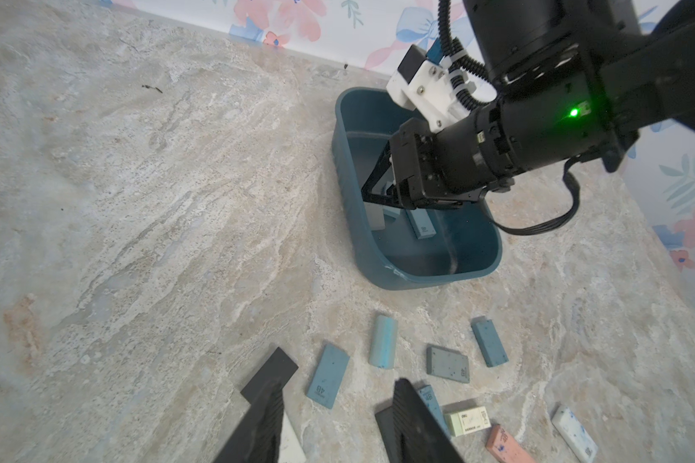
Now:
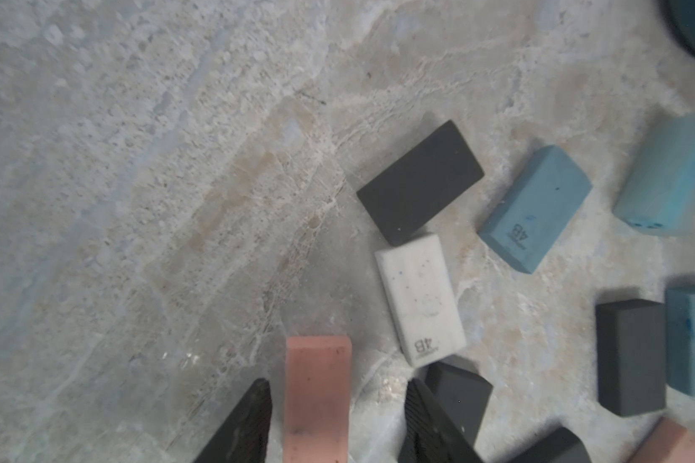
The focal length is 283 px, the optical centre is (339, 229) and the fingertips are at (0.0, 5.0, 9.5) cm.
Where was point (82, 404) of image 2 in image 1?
out of view
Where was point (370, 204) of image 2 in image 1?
[247, 396]
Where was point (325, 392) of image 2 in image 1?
out of view
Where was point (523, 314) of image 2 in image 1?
[338, 432]
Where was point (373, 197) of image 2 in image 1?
[247, 394]
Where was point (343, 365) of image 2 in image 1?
out of view
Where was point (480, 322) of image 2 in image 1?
[317, 444]
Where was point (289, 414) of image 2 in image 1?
out of view
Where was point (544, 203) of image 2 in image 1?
[329, 372]
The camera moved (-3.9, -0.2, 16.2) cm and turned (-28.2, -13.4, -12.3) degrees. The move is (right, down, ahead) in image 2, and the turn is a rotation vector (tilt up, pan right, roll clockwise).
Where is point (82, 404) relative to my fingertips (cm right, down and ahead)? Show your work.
Same point in image 1: out of view, so can't triangulate
Estimated depth ~ 10.3 cm
Right of the camera ~ -9.4 cm
Down from the camera ~ 6.0 cm
Offset = (right, down, depth) - fingertips = (-9.4, 6.0, 10.3) - (0.0, 5.0, 9.5) = (-9.4, 1.0, 0.8) cm
Would closing now pinch that exact spot? no
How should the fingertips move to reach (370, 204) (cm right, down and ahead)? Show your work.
Same point in image 1: (247, 396)
Lens distortion: small
Without the rotation = (247, 396) rotated by (28.2, 13.4, 12.3) degrees = (310, 225)
Disparity in x = 310 - 370 = -60 px
Pixels from centre = 310 - 339 = -29 px
Depth = (focal length * move right - pixels from centre * move ahead) / disparity = (283 * (-3.9) - (-29) * 16.2) / (-60) = (-1103.7 - (-469.8)) / (-60) = -633.9 / (-60) = 10.6 cm
Right of the camera = (x - centre x) * depth / focal length = (370 - 339) * 10.6 / 283 = 1.2 cm
Down from the camera = (y - centre y) * depth / focal length = (204 - 229) * 10.6 / 283 = -0.9 cm
Offset = (right, down, depth) - fingertips = (1.2, -0.9, 10.6) - (0.0, 5.0, 9.5) = (1.2, -5.9, 1.1) cm
Would closing now pinch that exact spot? no
